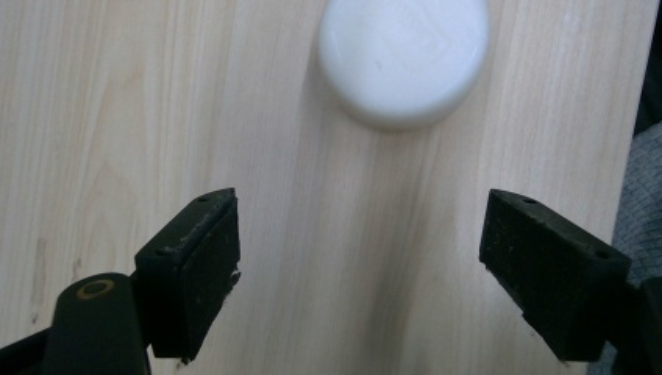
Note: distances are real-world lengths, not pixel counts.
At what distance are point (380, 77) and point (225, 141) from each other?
90 millimetres

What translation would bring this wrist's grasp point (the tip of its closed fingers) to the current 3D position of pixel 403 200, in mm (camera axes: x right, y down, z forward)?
(25, -1, 48)

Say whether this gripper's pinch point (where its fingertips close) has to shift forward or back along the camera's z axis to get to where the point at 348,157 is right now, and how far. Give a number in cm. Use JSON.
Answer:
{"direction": "forward", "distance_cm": 5.1}

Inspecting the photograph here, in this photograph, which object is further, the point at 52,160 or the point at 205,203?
the point at 52,160

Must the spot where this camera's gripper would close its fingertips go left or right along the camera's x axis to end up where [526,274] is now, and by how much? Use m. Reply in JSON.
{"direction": "right", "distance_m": 0.037}

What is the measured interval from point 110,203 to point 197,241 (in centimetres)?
15.1

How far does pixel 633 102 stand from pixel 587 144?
2.4 centimetres

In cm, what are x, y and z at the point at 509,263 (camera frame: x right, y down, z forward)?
(4.5, 1.9, 8.6)

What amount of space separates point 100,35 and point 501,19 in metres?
0.21

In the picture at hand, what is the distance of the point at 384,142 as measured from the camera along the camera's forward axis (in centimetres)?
16.2

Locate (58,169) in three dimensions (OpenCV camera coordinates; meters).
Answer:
(-0.157, -0.011, 0.193)

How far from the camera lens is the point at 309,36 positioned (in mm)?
166

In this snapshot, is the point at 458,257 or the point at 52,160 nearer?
the point at 458,257

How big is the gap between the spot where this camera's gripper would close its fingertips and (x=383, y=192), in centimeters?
5.2

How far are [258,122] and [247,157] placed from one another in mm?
18

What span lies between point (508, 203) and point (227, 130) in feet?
0.45

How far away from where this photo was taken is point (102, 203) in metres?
0.19

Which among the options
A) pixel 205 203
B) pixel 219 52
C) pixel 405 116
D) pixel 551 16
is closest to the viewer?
pixel 205 203

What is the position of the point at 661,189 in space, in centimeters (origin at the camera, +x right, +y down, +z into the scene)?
(21.0, 0.1, 21.4)

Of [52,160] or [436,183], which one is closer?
[436,183]

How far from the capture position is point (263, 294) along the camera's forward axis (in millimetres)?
175

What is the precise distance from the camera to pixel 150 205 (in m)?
0.18

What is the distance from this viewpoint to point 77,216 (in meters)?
0.19

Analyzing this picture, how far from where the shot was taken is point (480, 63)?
121 mm

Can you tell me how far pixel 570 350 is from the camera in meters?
0.07

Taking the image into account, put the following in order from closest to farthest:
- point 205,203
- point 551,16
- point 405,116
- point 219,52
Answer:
point 205,203, point 405,116, point 551,16, point 219,52

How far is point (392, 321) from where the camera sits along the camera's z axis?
0.539 feet
